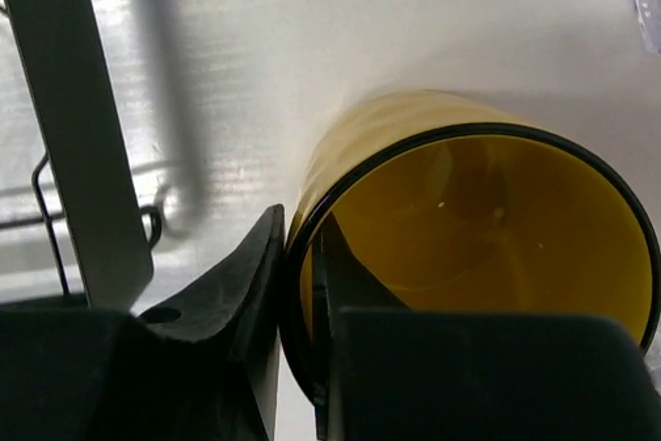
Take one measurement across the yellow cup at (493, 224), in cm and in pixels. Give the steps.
Actual size ≈ 8.3 cm
Edge pixels: (286, 254), (638, 204)
Size in pixels = √((638 − 286)² + (254 − 204)²) = 356 px
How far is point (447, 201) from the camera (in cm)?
19.6
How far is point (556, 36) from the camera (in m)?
0.188
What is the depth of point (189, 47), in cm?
19.4
